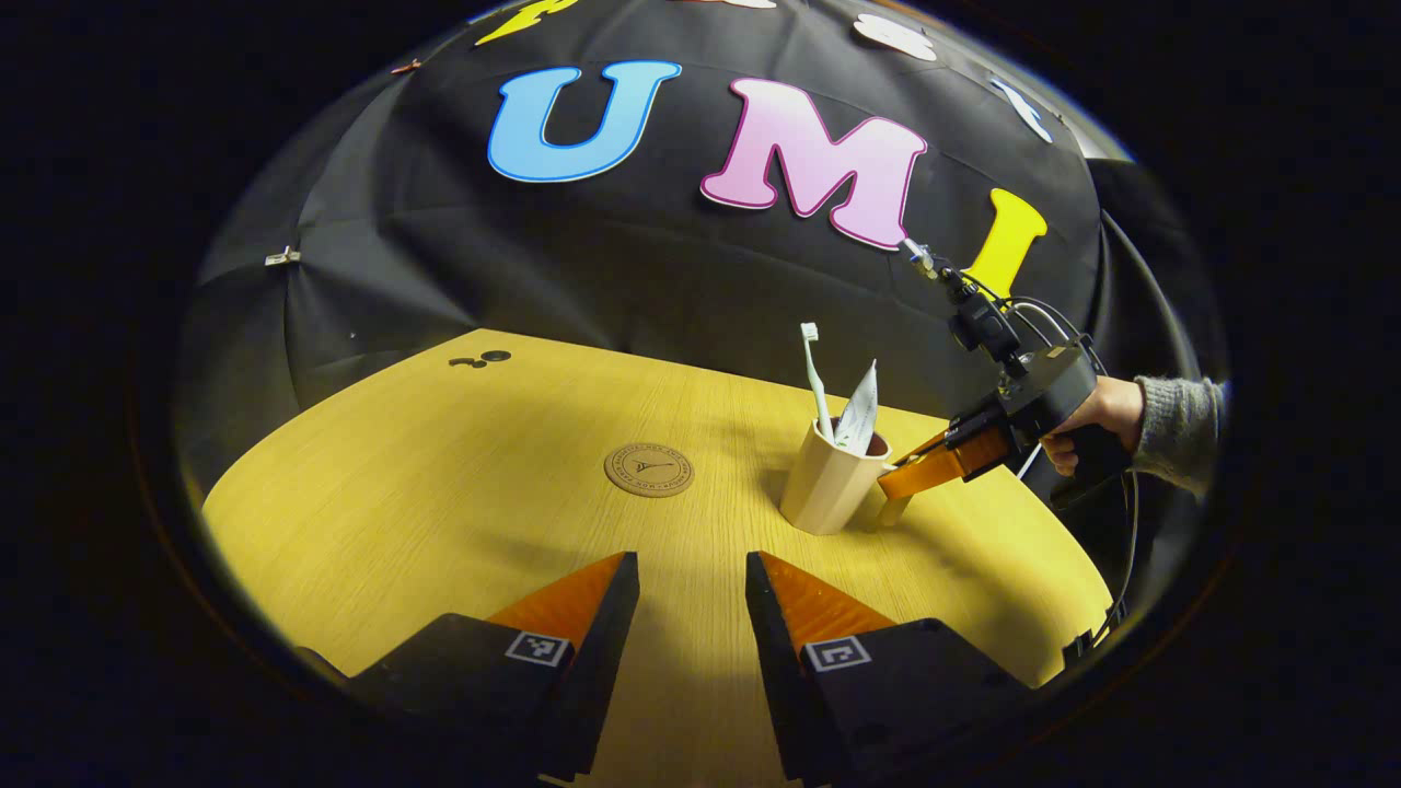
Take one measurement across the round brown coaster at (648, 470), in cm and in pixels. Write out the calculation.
Actual size ≈ 9.4 cm
Edge pixels: (604, 470), (694, 470)
Size in the image = 694 - 604 = 90 px
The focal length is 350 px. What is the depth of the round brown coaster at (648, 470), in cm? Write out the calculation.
Distance = focal length × actual size / size in the image = 350 × 9.4 / 90 = 36.6 cm
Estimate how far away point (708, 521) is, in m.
0.297
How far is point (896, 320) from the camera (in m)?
0.566
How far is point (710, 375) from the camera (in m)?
0.666
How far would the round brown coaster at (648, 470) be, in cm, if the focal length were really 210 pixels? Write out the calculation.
Distance = focal length × actual size / size in the image = 210 × 9.4 / 90 = 21.9 cm
